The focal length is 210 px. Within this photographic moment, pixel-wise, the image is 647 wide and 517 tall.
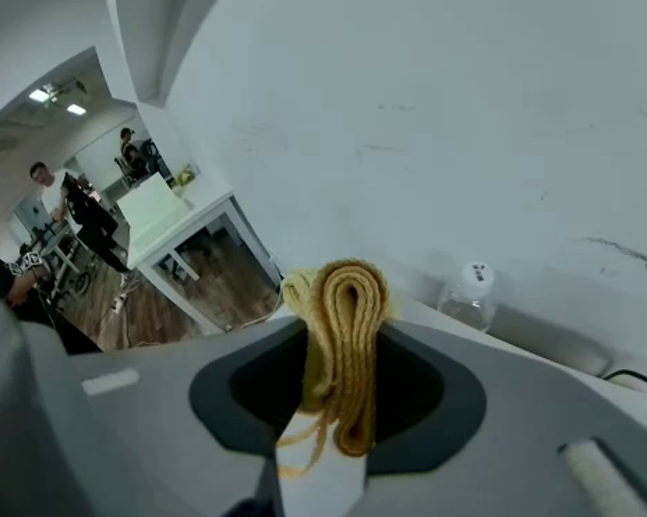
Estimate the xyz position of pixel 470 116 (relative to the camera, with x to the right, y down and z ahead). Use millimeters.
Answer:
(127, -119, 129)

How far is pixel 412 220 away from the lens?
0.267 metres

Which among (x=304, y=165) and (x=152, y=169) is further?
(x=152, y=169)

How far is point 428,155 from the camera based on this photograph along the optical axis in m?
0.185

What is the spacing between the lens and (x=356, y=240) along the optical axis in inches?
16.16

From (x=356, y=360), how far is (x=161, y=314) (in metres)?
2.295

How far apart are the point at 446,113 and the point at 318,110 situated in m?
0.180

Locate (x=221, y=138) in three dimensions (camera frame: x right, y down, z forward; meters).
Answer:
(-0.367, -0.401, 0.623)

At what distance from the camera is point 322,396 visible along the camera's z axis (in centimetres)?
9.6

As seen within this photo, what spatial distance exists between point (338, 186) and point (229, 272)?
1.699 metres

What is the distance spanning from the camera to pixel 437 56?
0.361 feet

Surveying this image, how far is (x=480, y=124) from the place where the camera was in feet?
0.419

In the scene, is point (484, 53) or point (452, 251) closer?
point (484, 53)

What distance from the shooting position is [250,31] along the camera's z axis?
21.3 cm

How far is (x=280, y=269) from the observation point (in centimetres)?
133.4

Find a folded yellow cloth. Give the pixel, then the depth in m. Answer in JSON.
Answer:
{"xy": [343, 332], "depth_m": 0.090}

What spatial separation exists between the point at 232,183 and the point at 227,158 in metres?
0.189

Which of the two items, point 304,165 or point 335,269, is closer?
point 335,269
